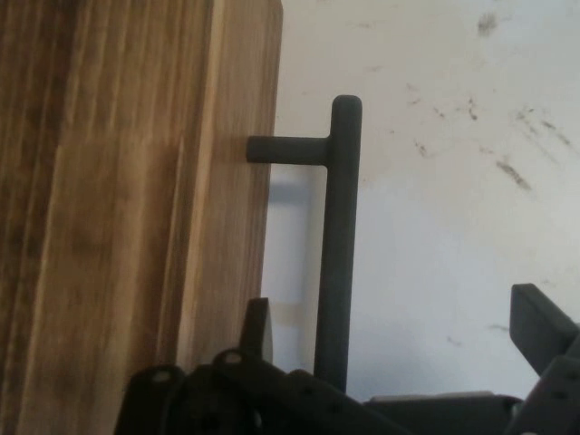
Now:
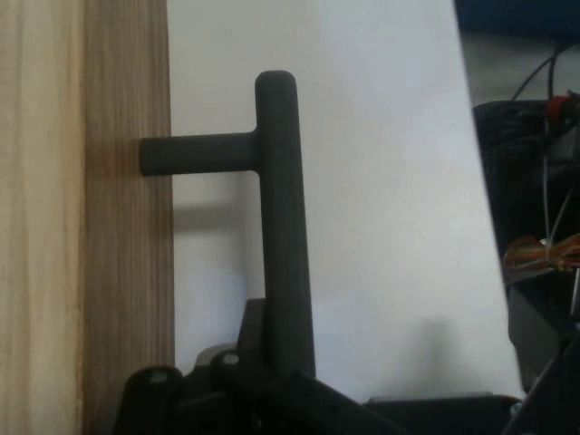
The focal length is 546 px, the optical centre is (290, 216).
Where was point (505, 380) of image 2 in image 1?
out of view
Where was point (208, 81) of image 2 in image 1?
out of view
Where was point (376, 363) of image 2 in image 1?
out of view
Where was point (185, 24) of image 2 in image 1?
out of view
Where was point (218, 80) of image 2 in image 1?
out of view
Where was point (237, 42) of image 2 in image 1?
out of view
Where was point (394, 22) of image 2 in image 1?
out of view
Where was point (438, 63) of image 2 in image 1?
out of view
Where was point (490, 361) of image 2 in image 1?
out of view
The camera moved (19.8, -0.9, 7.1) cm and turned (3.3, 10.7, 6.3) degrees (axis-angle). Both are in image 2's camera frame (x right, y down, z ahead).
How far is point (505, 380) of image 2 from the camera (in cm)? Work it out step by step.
Match in image 1: out of view, so can't triangulate
Estimated depth ≈ 24.3 cm
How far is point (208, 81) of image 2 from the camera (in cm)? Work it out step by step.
Match in image 1: out of view, so can't triangulate
Estimated depth ≈ 27.2 cm
